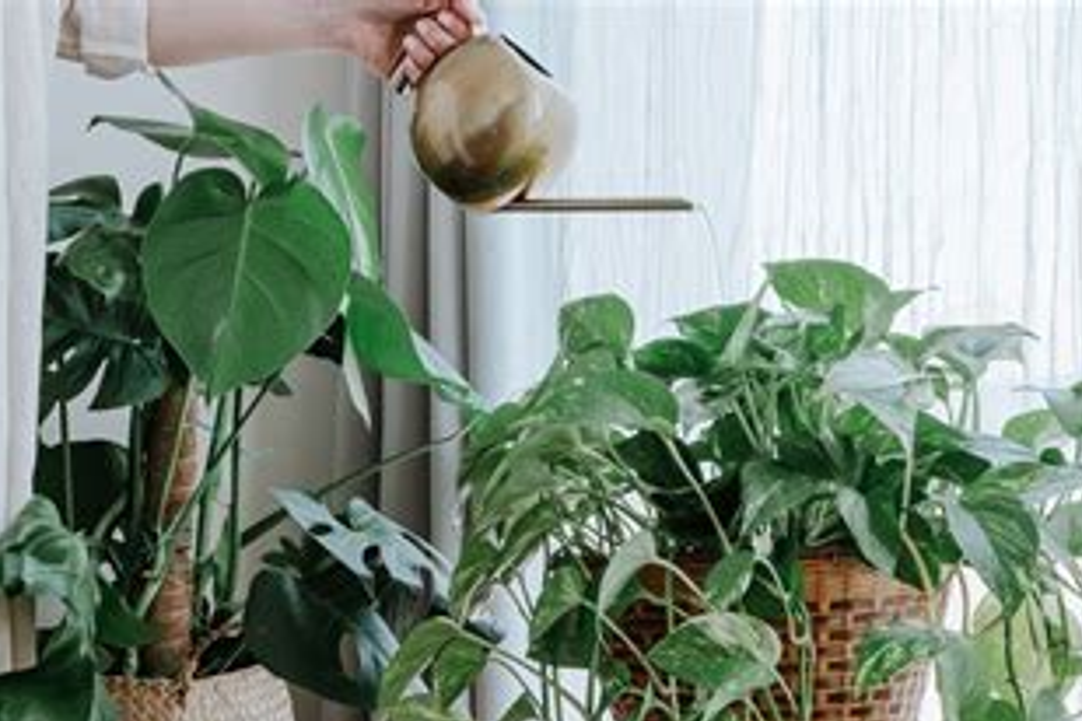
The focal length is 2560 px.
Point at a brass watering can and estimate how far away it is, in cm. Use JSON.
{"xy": [491, 124], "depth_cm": 219.7}
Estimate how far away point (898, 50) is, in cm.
281.5
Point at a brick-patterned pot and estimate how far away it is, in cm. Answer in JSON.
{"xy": [831, 680], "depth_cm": 217.0}
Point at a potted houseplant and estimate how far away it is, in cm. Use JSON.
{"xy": [183, 540], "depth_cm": 293.8}
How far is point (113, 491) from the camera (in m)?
3.034
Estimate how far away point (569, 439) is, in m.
2.158
